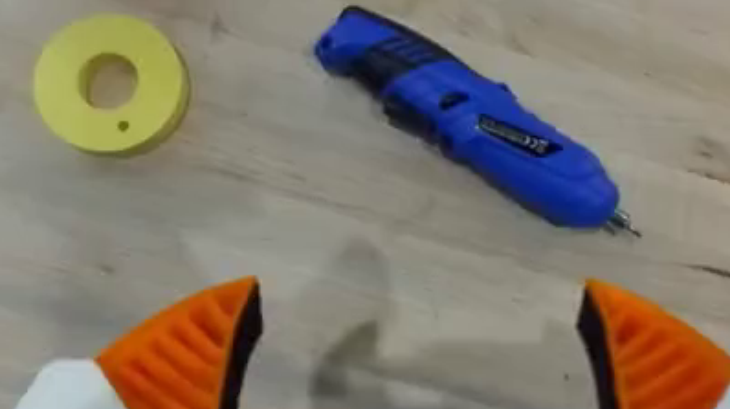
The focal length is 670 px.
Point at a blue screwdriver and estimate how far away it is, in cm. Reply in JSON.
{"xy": [468, 118], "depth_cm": 39.7}
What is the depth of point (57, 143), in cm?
42.2
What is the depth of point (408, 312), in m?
0.420
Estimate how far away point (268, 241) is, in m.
0.421
